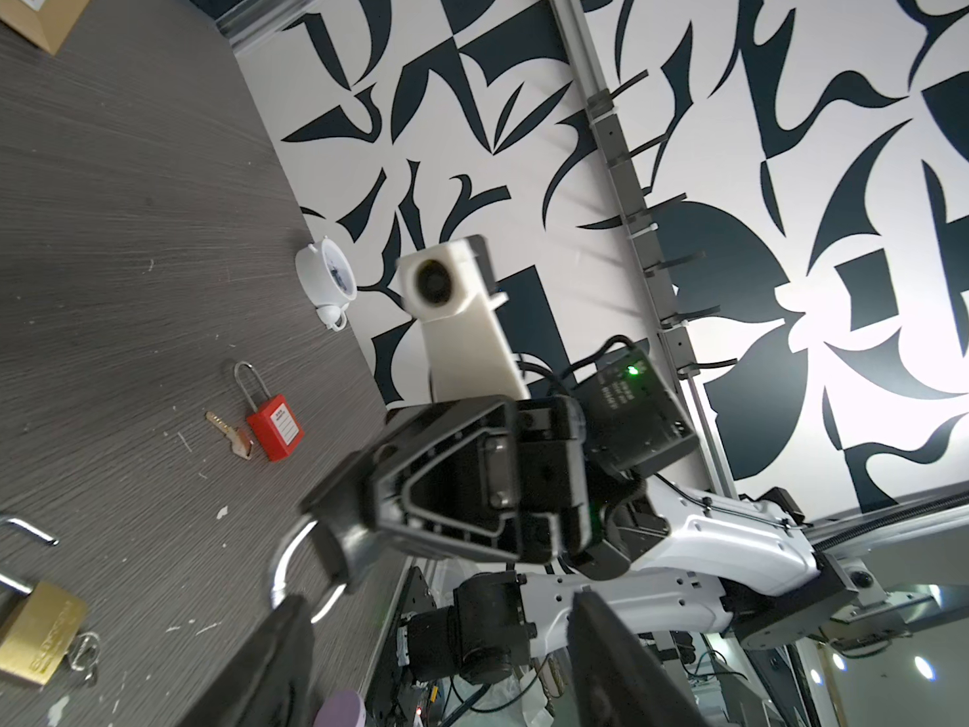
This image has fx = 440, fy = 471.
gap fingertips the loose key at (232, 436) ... 322 millimetres.
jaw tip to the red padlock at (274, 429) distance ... 330 millimetres.
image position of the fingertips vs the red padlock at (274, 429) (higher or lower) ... Lower.
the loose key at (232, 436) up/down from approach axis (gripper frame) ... 123 millimetres down.
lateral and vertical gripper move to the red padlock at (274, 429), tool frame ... 140 millimetres left and 132 millimetres down.
